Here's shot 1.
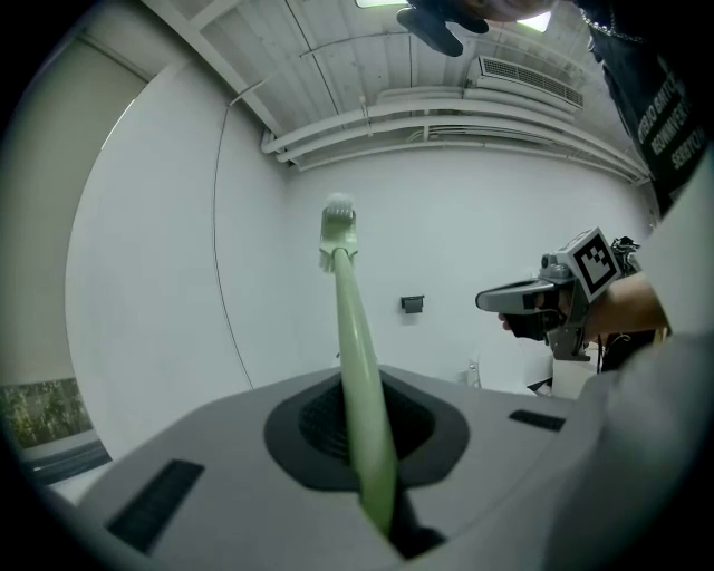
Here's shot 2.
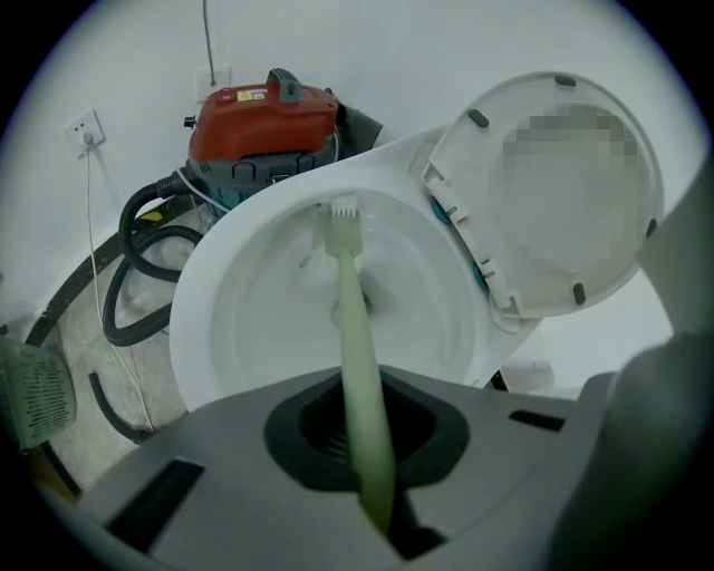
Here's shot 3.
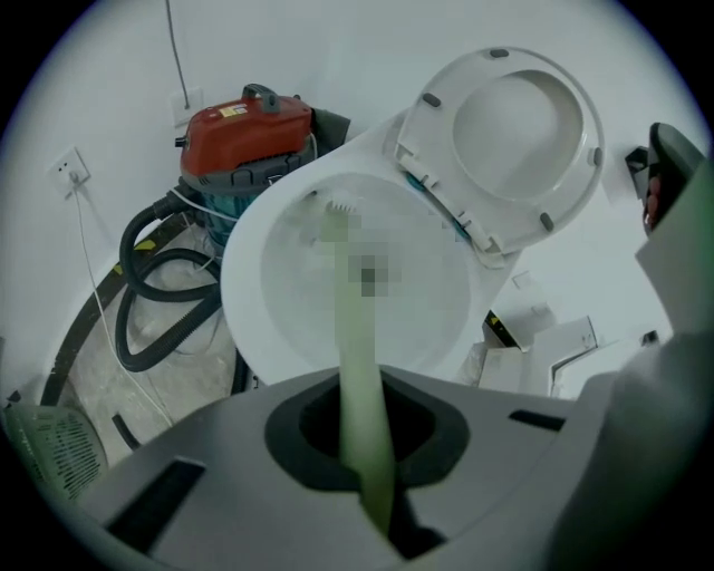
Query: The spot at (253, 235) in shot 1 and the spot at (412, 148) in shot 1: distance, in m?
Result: about 1.72 m
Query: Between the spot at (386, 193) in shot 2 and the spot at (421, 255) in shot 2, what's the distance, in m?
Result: about 0.14 m
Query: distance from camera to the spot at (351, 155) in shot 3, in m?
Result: about 0.27 m
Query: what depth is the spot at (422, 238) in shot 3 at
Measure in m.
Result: about 0.36 m
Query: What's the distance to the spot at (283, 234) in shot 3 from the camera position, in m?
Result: about 0.24 m
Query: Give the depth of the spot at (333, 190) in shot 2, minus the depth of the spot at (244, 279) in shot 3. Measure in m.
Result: 0.06 m
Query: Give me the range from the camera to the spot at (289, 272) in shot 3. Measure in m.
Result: about 0.25 m
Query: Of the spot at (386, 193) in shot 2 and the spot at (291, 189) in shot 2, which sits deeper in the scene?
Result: the spot at (386, 193) in shot 2
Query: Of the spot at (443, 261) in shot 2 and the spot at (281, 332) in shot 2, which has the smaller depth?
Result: the spot at (281, 332) in shot 2
